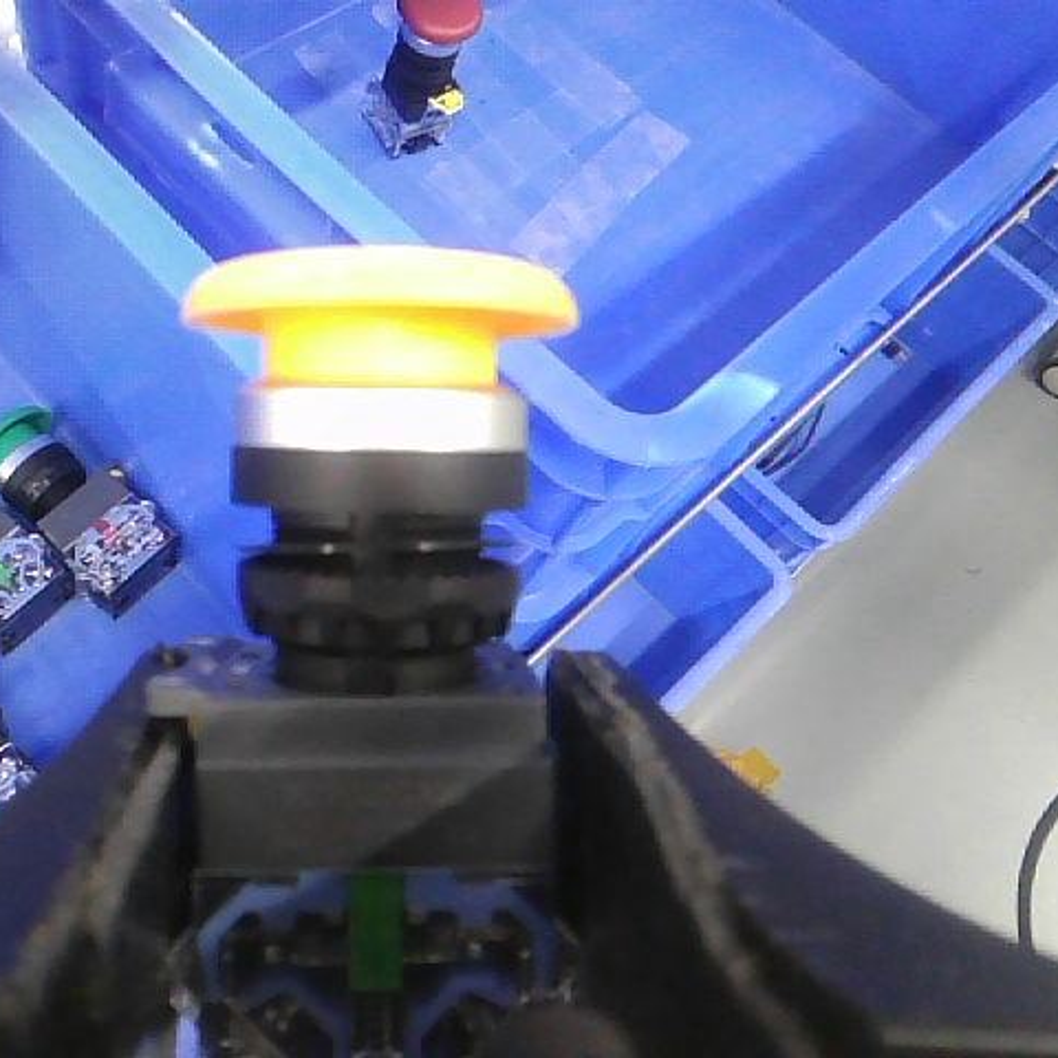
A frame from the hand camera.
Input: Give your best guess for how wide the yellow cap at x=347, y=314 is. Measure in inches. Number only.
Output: 0.4
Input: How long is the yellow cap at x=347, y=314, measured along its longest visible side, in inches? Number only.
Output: 1.3
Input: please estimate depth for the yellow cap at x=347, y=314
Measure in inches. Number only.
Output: 3.3
